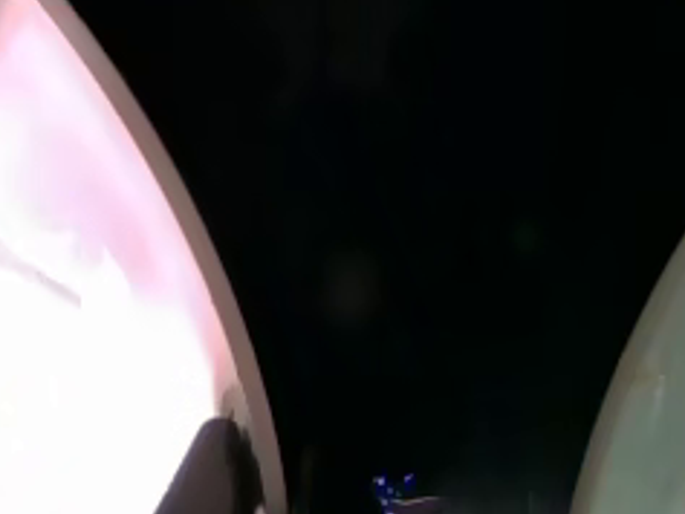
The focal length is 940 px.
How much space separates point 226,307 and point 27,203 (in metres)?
0.025

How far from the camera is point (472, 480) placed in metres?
0.099

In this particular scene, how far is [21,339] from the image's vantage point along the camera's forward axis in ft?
0.333

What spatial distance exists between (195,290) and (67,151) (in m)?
0.019

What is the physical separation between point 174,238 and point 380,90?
0.083ft

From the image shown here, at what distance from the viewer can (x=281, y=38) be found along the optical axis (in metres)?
0.088

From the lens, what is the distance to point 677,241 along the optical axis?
8.7 cm

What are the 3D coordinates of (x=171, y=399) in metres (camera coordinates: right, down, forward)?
(-0.018, 0.015, 0.100)

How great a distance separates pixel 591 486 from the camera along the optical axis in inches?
3.74

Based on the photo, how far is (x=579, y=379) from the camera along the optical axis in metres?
0.094

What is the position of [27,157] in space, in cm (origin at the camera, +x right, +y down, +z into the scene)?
(-3.3, -1.0, 9.5)

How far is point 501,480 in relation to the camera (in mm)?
99

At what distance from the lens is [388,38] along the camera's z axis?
8.5cm

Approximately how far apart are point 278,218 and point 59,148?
2.4 centimetres

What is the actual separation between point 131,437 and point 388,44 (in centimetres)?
5.1

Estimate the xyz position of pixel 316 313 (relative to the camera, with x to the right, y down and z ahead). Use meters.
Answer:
(-0.003, 0.006, 0.097)

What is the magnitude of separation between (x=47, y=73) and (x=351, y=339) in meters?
0.041

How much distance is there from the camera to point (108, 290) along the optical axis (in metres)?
0.098
